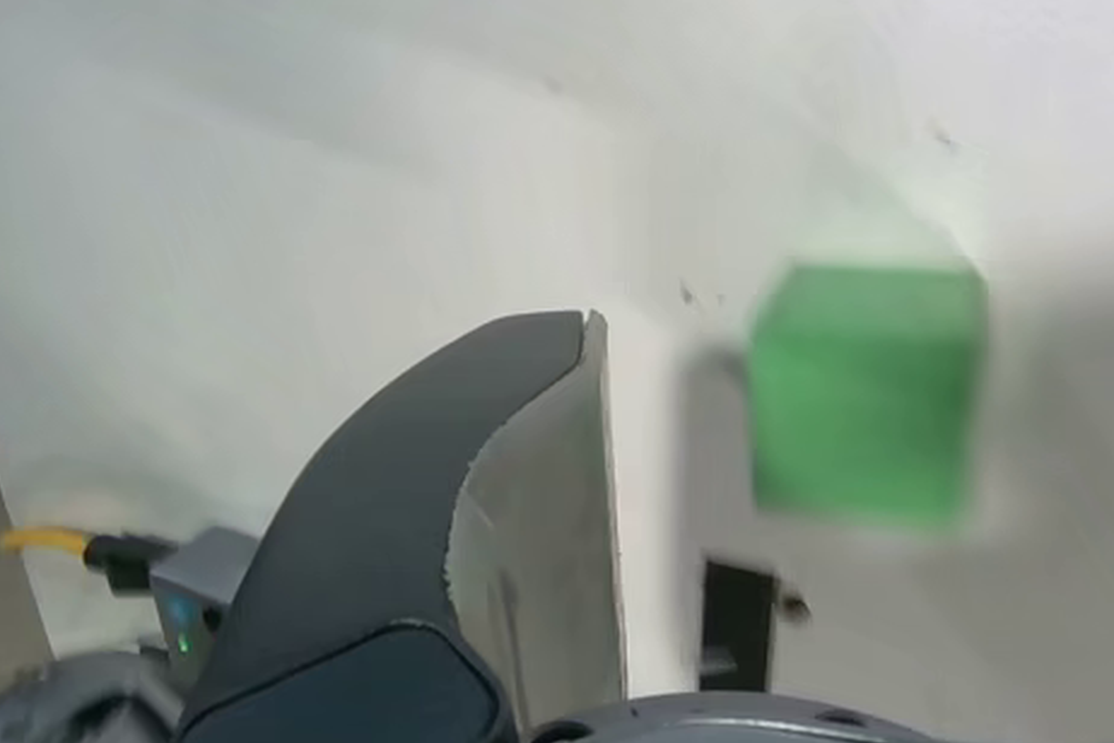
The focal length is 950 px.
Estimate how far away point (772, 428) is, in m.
0.181
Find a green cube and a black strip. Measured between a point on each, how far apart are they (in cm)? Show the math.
Green cube: at (871, 399), depth ≈ 17.1 cm
Black strip: at (739, 623), depth ≈ 25.5 cm
Difference in the image plane ≈ 6.1 cm
Depth difference = 25.5 − 17.1 = 8.4 cm
Total distance = √(difference in the image plane² + depth difference²) = √(6.1² + 8.4²) = 10.4 cm
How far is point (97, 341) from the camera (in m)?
0.306
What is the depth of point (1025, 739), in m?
0.236
